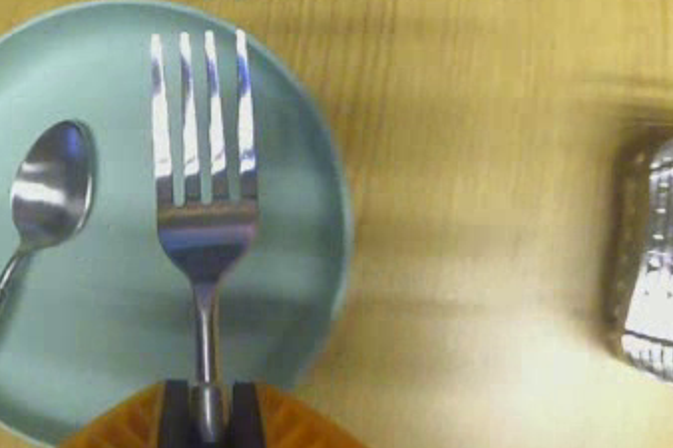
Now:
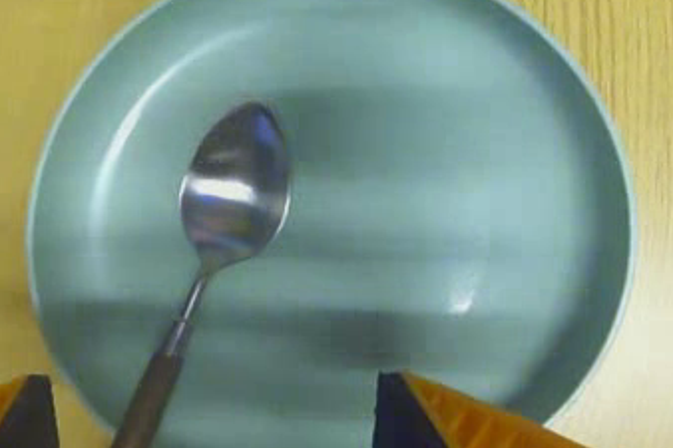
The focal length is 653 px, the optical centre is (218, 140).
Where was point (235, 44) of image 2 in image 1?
[61, 72]
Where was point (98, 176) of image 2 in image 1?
out of view
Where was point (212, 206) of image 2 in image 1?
[28, 204]
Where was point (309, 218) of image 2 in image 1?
[106, 217]
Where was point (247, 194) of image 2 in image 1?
[56, 196]
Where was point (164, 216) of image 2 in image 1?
out of view
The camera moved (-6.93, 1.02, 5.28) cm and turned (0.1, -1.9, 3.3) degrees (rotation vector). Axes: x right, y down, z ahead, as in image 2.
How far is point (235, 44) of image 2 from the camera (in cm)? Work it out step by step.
Same point in image 1: (61, 72)
Lens distortion: too large to triangulate
Estimated depth: about 24.2 cm
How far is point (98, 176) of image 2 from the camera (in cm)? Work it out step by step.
Same point in image 1: out of view, so can't triangulate
Estimated depth: about 24.5 cm
